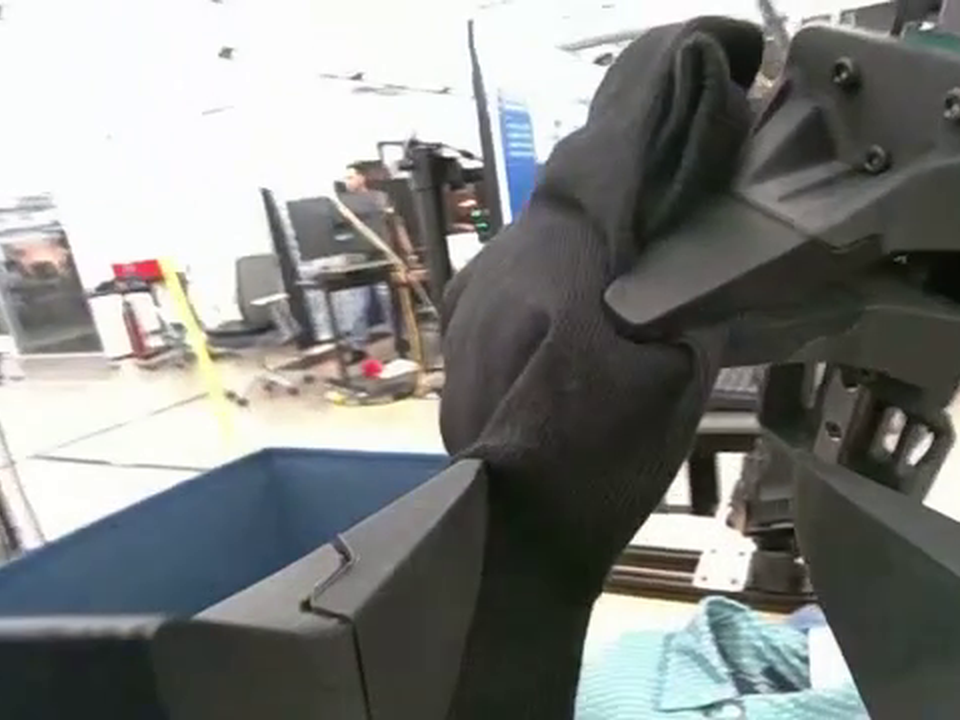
Operator: How far must the end effector move forward until its tips are level with the black cloth at (573, 403) (m)?
Robot: ~0.010 m
Operator: Say the move that gets the fingers lined up with the black cloth at (573, 403). In m, please.
Robot: left: 0.010 m and up: 0.010 m
